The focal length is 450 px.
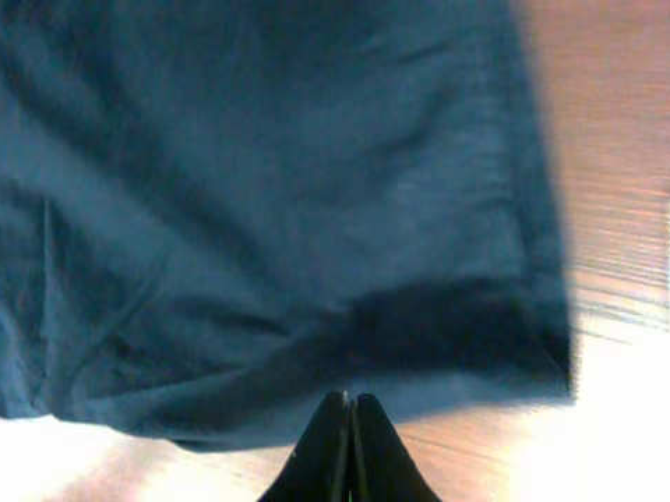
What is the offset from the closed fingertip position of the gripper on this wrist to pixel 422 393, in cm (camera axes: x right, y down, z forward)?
(4.1, 3.8, 13.2)

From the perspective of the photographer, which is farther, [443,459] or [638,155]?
[443,459]

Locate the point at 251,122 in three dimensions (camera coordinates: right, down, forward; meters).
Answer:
(-0.043, -0.067, 0.236)

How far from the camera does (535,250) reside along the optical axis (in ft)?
0.654

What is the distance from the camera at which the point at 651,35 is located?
171 millimetres

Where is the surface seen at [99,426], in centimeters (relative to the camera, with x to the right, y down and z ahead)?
(-16.2, 12.1, 31.6)

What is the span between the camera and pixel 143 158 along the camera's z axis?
0.262 metres

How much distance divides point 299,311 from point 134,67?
0.164 meters

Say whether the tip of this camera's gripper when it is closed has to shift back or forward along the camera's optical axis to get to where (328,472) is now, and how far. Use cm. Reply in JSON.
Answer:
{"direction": "back", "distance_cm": 3.1}

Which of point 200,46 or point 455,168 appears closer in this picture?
point 455,168

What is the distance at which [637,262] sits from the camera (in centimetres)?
18.6

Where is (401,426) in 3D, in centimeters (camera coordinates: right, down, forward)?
(3.5, 9.3, 23.8)

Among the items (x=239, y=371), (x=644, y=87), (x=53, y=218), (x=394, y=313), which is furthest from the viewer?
(x=53, y=218)

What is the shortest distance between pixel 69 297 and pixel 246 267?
13.4 cm

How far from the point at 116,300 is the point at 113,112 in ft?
0.374

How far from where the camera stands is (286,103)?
0.228m

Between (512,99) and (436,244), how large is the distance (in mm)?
72

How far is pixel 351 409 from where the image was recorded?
0.085 metres

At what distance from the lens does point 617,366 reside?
0.641ft

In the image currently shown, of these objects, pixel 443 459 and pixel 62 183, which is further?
pixel 62 183

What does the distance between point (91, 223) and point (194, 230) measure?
0.246 feet

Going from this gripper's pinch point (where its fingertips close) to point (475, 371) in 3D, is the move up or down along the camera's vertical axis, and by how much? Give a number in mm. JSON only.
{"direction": "down", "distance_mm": 24}

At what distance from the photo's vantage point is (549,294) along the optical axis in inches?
7.89

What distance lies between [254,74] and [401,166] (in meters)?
0.089

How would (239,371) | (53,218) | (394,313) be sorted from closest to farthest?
(394,313), (239,371), (53,218)

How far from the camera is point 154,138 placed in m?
0.258

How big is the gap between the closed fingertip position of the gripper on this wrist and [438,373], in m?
0.139
